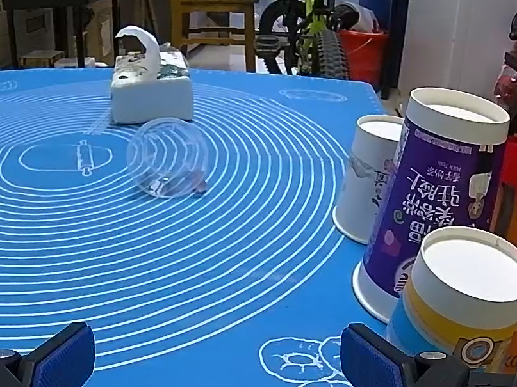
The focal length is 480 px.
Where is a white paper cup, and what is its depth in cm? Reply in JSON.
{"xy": [368, 178], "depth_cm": 31.0}
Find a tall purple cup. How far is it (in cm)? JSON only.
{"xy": [437, 207], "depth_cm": 22.0}
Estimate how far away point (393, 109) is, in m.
1.98
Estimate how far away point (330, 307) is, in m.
0.27
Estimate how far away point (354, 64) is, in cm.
205.5
